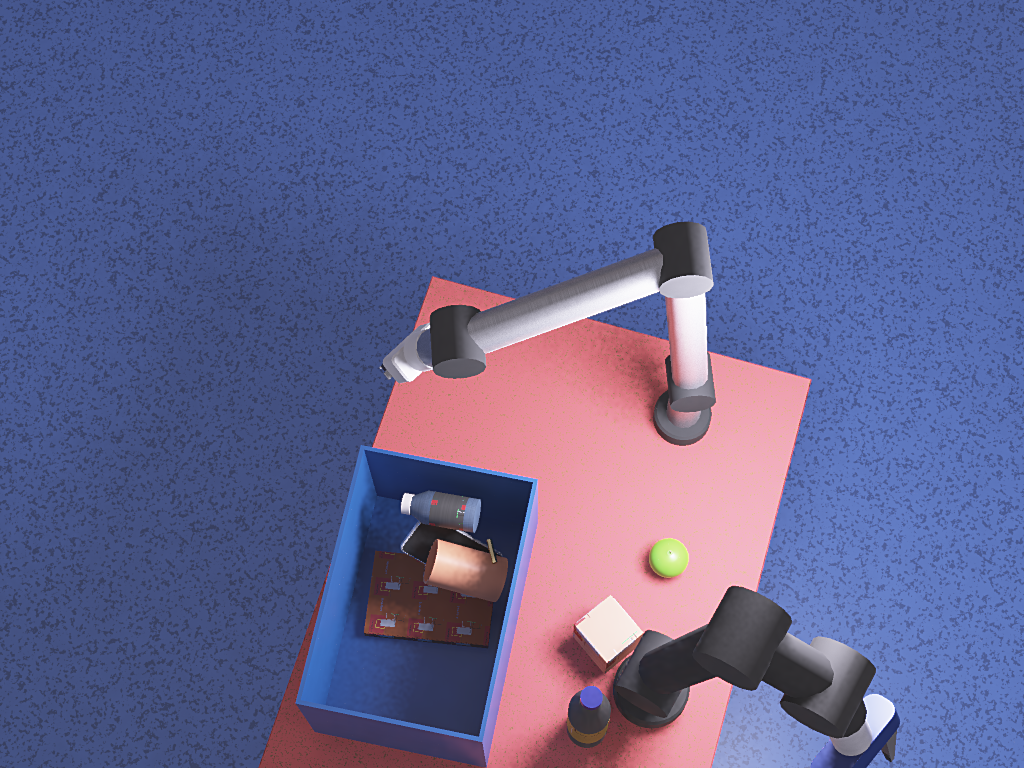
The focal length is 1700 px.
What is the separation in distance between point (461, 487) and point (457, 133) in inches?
55.69

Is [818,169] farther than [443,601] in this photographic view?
Yes

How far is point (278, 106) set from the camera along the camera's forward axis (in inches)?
148.63

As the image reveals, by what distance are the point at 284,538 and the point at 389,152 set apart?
35.31 inches

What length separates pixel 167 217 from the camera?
367.7 centimetres

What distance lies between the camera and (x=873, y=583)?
3360 millimetres

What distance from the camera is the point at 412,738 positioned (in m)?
2.385

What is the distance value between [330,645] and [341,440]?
1.046 metres

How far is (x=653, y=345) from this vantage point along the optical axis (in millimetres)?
2739

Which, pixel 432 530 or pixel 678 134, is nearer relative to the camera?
pixel 432 530

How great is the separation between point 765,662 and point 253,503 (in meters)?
1.663

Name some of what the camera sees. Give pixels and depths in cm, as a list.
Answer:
- mug [465, 571]: 245.5 cm
- bottle [443, 510]: 244.3 cm

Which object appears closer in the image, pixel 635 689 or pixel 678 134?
pixel 635 689

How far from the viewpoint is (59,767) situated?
127.85 inches

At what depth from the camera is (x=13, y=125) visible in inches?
148.26

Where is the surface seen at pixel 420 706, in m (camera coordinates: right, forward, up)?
(-0.136, 2.527, -0.479)

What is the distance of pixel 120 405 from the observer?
11.543 feet

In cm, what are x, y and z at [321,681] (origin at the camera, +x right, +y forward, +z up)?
(-27.5, 245.6, -42.9)
